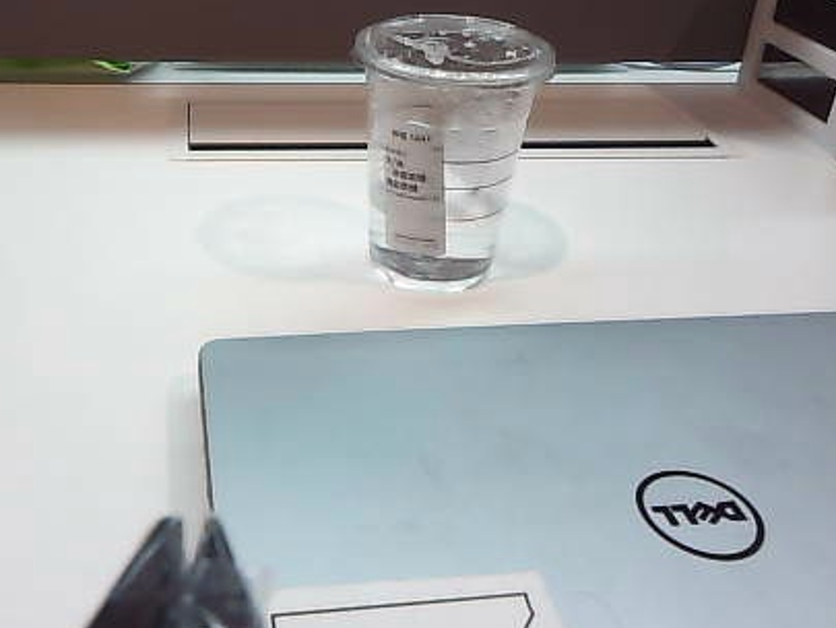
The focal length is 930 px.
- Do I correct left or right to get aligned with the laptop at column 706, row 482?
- Right.
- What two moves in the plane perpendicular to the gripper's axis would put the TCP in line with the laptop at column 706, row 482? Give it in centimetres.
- 15.5 centimeters right and 17.0 centimeters down.
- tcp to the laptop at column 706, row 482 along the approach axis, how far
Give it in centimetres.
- 17.2 centimeters.
